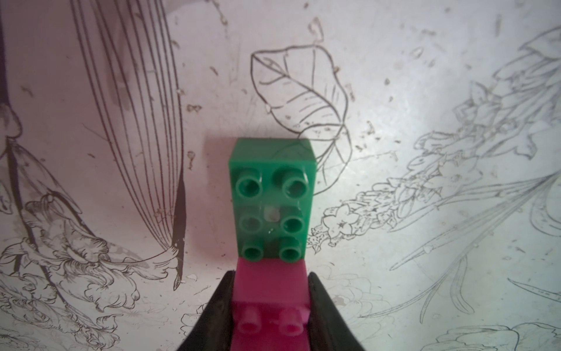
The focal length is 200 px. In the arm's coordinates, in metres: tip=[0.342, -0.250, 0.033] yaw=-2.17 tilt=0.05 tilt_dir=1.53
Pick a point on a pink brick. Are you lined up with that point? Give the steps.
Pink brick: pixel (272, 282)
Spot straight below the gripper: (271, 283)
Offset right in the picture ≈ 0.000 m
Offset up in the picture ≈ 0.009 m
Picture right, in the arm's axes = (cos(yaw), sin(yaw)) = (cos(-2.17), sin(-2.17)) = (-0.564, -0.826)
Picture up, in the arm's axes = (-sin(yaw), cos(yaw)) = (0.826, -0.564)
Move = offset right × picture right + offset up × picture up = 0.000 × (-0.564, -0.826) + 0.009 × (0.826, -0.564) = (0.007, -0.005) m
New position = tip + move = (0.342, -0.250) + (0.007, -0.005) = (0.349, -0.255) m
Length of the move = √(0.007² + (-0.005)²) = 0.009 m
Lined up (within 0.02 m)? 0.009 < 0.02, so yes
